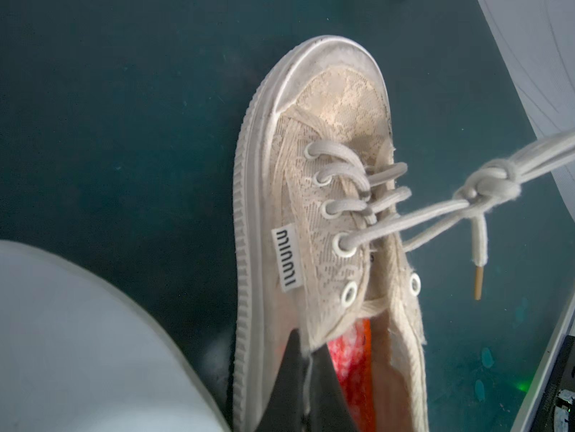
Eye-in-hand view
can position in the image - no can visible
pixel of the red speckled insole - (351,362)
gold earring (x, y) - not in view
